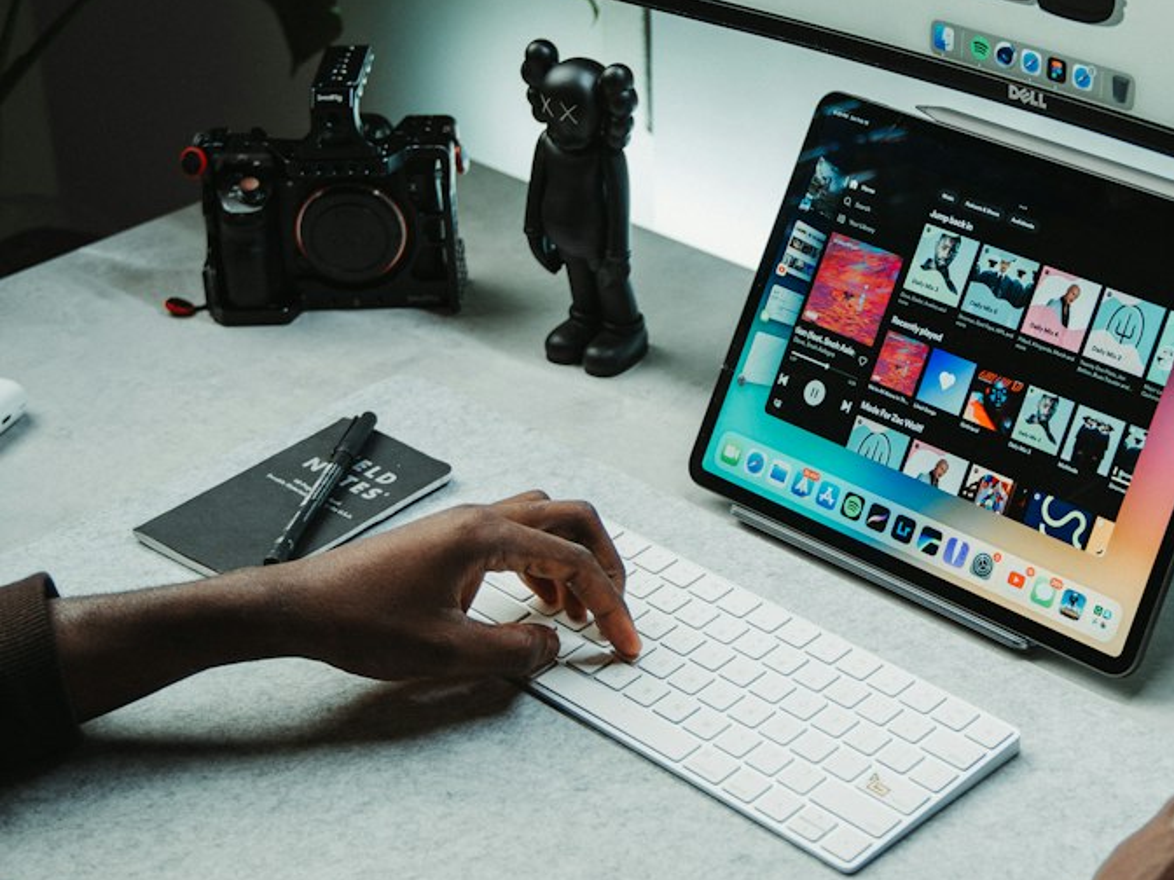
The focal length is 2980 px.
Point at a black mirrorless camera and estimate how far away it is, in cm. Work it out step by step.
Position in the image: (331, 206)
Endpoints: (208, 233), (455, 184)
Apparent size = sqrt((455 - 208)^2 + (233 - 184)^2) = 252 px
Real size ≈ 13.8 cm
Depth = focal length * real size / apparent size = 2980 * 13.8 / 252 = 163.2 cm
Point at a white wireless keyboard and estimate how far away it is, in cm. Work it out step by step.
Position in the image: (764, 709)
Endpoints: (481, 589), (966, 788)
Apparent size = sqrt((966 - 481)^2 + (788 - 589)^2) = 524 px
Real size ≈ 23.3 cm
Depth = focal length * real size / apparent size = 2980 * 23.3 / 524 = 132.5 cm
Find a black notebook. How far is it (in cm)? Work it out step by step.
Position in the image: (282, 489)
Endpoints: (145, 545), (449, 463)
Apparent size = sqrt((449 - 145)^2 + (545 - 463)^2) = 315 px
Real size ≈ 15.3 cm
Depth = focal length * real size / apparent size = 2980 * 15.3 / 315 = 144.7 cm
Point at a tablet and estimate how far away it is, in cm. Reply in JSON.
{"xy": [986, 374], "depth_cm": 142.3}
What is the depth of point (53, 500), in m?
1.47
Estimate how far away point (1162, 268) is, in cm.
138.4
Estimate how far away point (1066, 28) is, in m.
1.42
